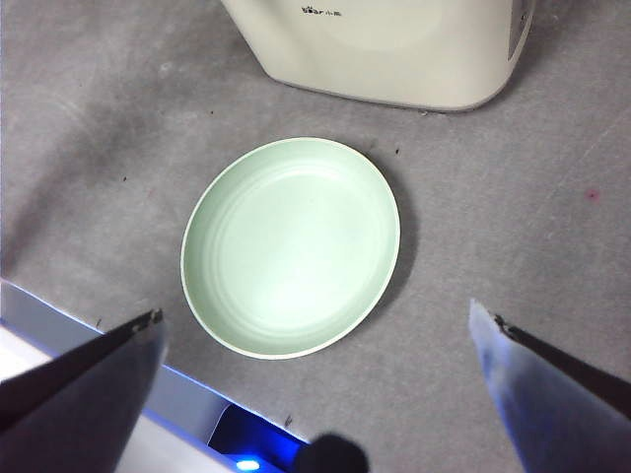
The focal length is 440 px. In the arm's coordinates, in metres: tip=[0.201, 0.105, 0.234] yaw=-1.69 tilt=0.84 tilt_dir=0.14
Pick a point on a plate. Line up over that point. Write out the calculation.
Plate: at (291, 245)
Going straight down, the gripper lands at: (402, 393)
Gap right in the picture ≈ -0.087 m
Gap up in the picture ≈ 0.123 m
Picture right, in the arm's axes = (cos(yaw), sin(yaw)) = (cos(-1.69), sin(-1.69)) = (-0.119, -0.993)
Picture up, in the arm's axes = (-sin(yaw), cos(yaw)) = (0.993, -0.119)
Move = gap right * picture right + gap up * picture up = -0.087 * (-0.119, -0.993) + 0.123 * (0.993, -0.119) = (0.132, 0.072) m
New position = tip + move = (0.201, 0.105) + (0.132, 0.072) = (0.333, 0.177) m
Distance to move = sqrt(0.132^2 + 0.072^2) = 0.150 m
Lined up before the move (within 0.02 m)? 0.150 >= 0.02, so no
